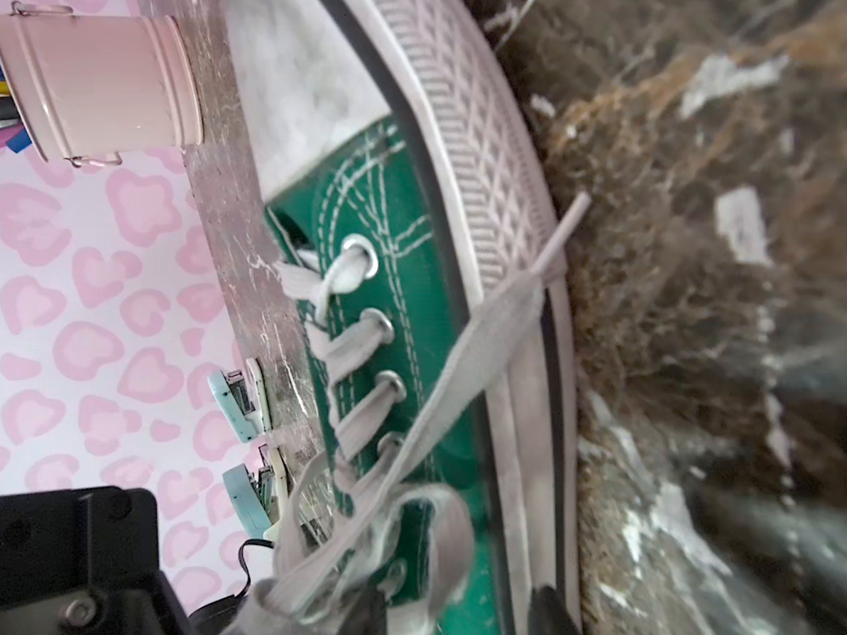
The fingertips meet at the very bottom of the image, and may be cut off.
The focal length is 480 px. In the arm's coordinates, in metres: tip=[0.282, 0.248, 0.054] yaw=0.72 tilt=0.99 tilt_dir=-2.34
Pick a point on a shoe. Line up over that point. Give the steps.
Shoe: pixel (408, 206)
Where the gripper would land: (602, 509)
Offset right in the image ≈ -0.037 m
Offset up in the image ≈ 0.066 m
Image right, in the arm's axes = (cos(yaw), sin(yaw)) = (cos(0.72), sin(0.72)) = (0.752, 0.659)
Image up, in the arm's axes = (-sin(yaw), cos(yaw)) = (-0.659, 0.752)
Move = offset right × image right + offset up × image up = -0.037 × (0.752, 0.659) + 0.066 × (-0.659, 0.752) = (-0.071, 0.025) m
Goal = tip + move = (0.282, 0.248) + (-0.071, 0.025) = (0.211, 0.273) m
Distance to move = √((-0.071)² + 0.025²) = 0.075 m
Lined up already (within 0.02 m)? 0.075 ≥ 0.02, so no
